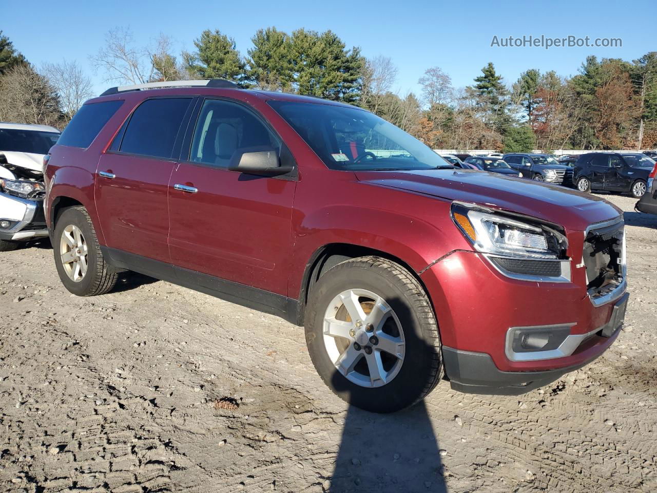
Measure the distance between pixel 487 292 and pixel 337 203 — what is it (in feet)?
3.25

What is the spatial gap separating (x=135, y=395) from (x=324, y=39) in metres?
51.5

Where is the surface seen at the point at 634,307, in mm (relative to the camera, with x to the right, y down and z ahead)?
(3031, 602, 4801)

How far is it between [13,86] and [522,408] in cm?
3730

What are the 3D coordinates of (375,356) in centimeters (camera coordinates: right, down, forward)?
(26, 61, 271)

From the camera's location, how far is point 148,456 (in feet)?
7.75

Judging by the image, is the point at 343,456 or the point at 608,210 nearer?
the point at 343,456

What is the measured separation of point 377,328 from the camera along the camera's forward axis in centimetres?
268

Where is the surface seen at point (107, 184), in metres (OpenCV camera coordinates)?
(-1.91, -0.54, 4.17)

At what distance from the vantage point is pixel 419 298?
249 cm

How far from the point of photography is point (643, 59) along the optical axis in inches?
2371

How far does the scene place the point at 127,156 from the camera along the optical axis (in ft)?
13.4

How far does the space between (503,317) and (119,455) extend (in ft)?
6.48

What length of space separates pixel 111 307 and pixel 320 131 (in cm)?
266

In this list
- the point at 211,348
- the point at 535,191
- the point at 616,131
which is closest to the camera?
the point at 535,191

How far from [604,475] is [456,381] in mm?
785

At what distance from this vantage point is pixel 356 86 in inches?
1975

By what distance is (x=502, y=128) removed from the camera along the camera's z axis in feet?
194

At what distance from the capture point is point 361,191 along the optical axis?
2.77 m

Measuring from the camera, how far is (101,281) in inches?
181

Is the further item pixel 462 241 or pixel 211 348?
pixel 211 348

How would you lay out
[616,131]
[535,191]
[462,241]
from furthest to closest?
1. [616,131]
2. [535,191]
3. [462,241]
